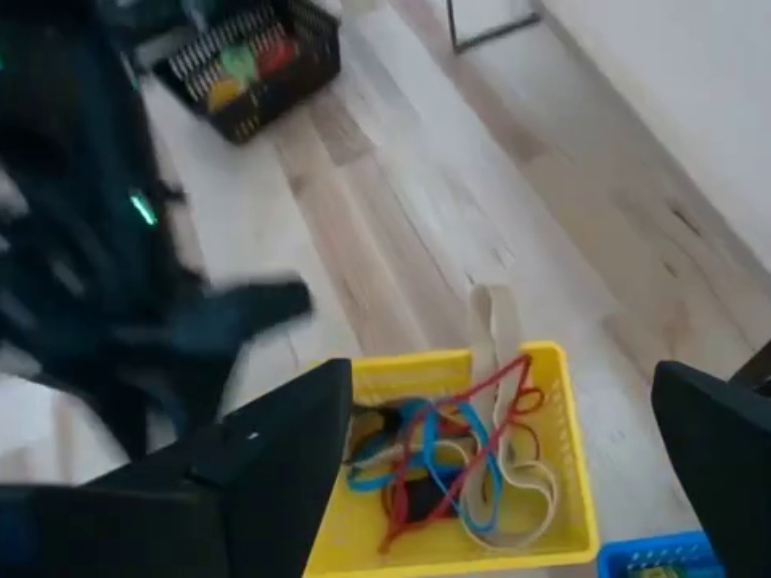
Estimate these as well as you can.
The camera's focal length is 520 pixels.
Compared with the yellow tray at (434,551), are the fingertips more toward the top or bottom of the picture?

Top

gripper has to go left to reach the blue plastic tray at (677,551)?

No

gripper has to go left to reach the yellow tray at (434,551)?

Yes

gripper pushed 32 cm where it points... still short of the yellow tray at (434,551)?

No

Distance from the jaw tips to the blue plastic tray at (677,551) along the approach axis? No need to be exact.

9 cm

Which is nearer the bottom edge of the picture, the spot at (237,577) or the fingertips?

The spot at (237,577)

